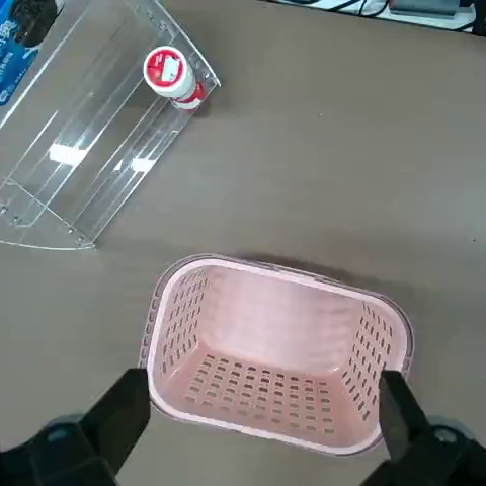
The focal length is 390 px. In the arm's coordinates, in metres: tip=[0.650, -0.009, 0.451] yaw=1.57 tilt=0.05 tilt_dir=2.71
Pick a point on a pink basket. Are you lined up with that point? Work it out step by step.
Pink basket: pixel (276, 273)
Where the gripper would land: (278, 273)
Gap right in the picture ≈ -0.002 m
Gap up in the picture ≈ 0.000 m
Picture right, in the arm's axes = (cos(yaw), sin(yaw)) = (cos(1.57), sin(1.57)) = (0.001, 1.000)
Picture up, in the arm's axes = (-sin(yaw), cos(yaw)) = (-1.000, 0.001)
Move = gap right × picture right + gap up × picture up = -0.002 × (0.001, 1.000) + 0.000 × (-1.000, 0.001) = (0.000, -0.002) m
New position = tip + move = (0.650, -0.009) + (0.000, -0.002) = (0.650, -0.011) m
Distance to move = √(0.000² + (-0.002)²) = 0.002 m
Lined up (within 0.02 m)? 0.002 < 0.02, so yes
